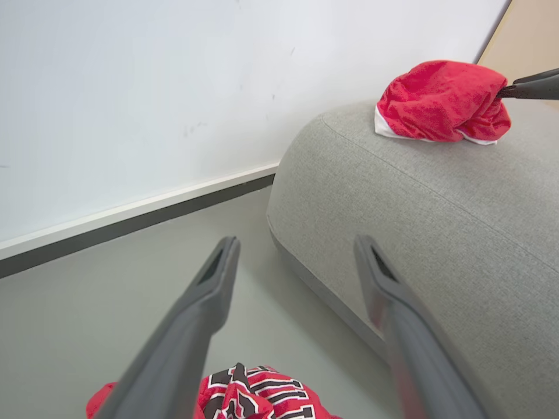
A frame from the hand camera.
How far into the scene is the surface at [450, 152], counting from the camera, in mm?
359mm
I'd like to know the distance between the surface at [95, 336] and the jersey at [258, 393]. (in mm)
312mm
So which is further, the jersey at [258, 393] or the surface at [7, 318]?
the surface at [7, 318]
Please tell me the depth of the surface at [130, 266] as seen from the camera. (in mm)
535mm
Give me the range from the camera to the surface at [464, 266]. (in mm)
298mm
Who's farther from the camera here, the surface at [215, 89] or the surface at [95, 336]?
the surface at [215, 89]
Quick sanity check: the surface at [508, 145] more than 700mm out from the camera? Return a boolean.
false
